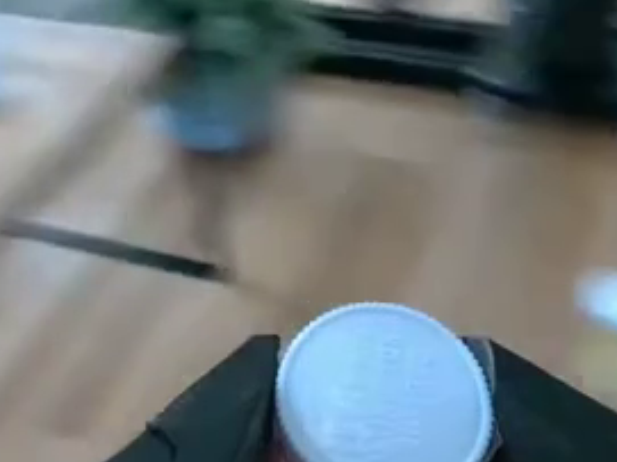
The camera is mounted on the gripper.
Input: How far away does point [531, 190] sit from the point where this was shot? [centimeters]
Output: 44.0 centimeters
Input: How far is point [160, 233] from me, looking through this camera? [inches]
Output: 17.2 inches
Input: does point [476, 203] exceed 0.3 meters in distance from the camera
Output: yes
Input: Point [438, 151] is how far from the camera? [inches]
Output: 18.7 inches
